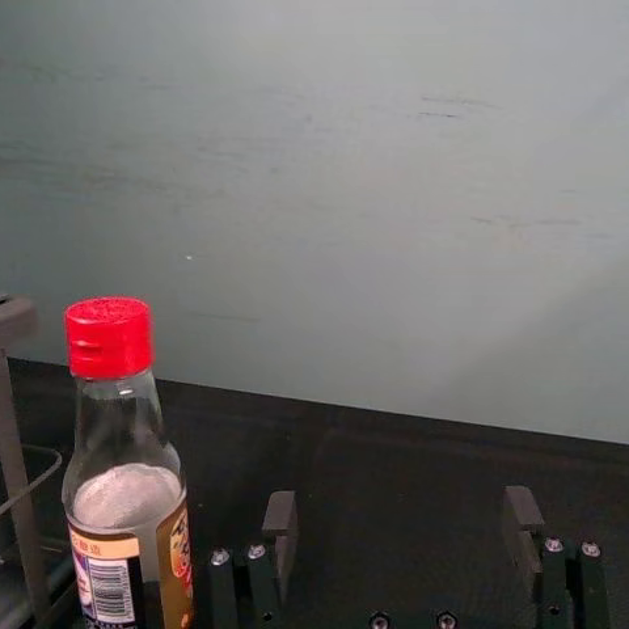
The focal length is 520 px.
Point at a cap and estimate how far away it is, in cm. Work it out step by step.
Location: (108, 328)
Edges: (106, 298), (109, 378)
Span in the image = √((109 - 106)² + (378 - 298)²) = 80 px
Real span ≈ 3.1 cm
Distance = focal length · real span / span in the image = 520 · 3.1 / 80 = 20.1 cm
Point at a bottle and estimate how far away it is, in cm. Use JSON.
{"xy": [125, 478], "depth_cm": 20.4}
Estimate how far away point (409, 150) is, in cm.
70.5
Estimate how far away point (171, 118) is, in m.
0.73
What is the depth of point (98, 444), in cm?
20.0
